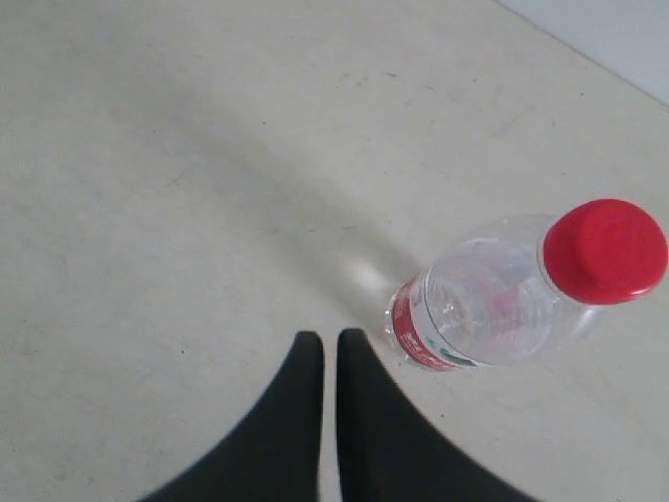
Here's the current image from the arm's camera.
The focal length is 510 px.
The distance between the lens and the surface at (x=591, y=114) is 42.9 cm.
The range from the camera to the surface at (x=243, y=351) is 35.7 cm.
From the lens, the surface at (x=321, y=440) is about 9.2 cm away.
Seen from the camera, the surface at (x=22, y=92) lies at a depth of 40.5 cm.
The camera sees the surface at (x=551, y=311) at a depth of 18.2 cm.
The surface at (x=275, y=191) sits 39.3 cm from the camera.
